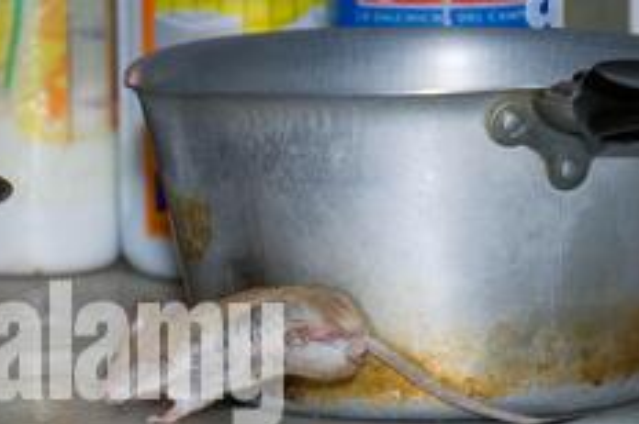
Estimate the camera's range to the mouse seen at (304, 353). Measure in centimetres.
The mouse seen at (304, 353) appears at a camera distance of 150.9 centimetres.
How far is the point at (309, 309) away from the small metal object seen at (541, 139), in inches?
As the crow flies, the point at (309, 309) to the small metal object seen at (541, 139) is 4.1 inches.
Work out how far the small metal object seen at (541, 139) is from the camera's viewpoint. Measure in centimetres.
In camera coordinates, the small metal object seen at (541, 139) has a depth of 148.5 centimetres.
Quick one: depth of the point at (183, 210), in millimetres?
The z-distance from the camera to the point at (183, 210) is 1583 millimetres.
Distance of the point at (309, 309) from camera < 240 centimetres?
Yes
